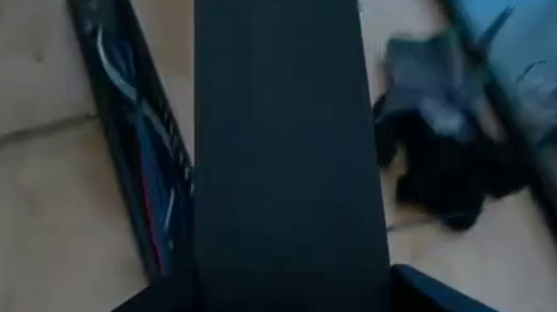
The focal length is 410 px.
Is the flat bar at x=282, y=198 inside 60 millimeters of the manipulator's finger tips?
Yes.
